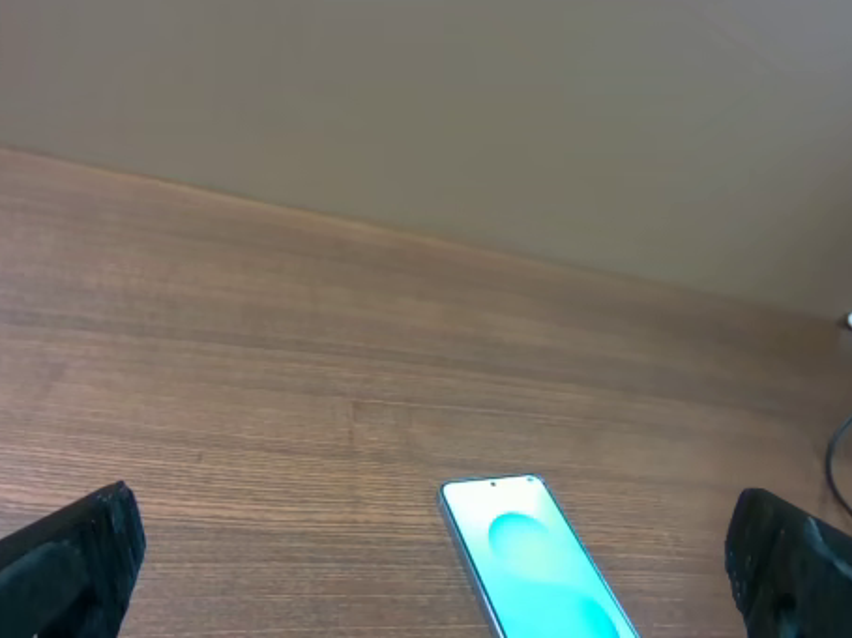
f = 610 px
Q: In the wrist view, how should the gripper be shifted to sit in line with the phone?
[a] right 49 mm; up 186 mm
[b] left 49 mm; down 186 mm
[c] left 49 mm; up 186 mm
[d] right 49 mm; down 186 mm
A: [d] right 49 mm; down 186 mm
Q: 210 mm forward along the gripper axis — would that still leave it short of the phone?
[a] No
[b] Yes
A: [a] No
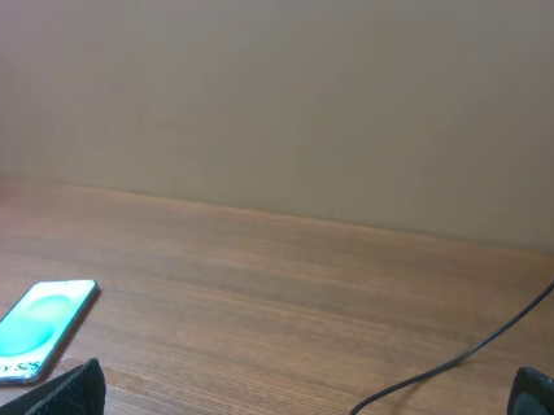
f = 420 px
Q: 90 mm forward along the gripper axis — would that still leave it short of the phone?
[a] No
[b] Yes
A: [b] Yes
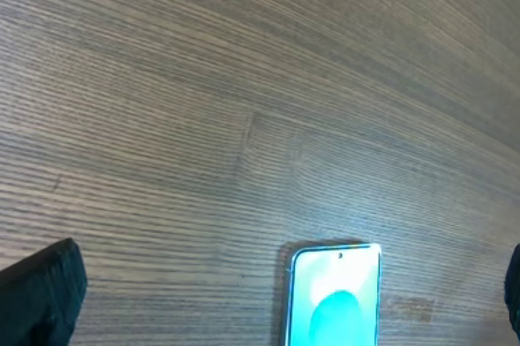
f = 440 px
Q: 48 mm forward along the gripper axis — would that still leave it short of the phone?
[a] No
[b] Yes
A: [b] Yes
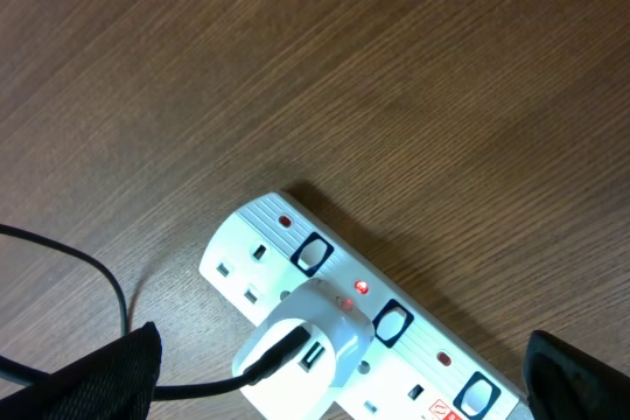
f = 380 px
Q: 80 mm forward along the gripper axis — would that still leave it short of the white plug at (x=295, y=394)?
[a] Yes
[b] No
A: [b] No
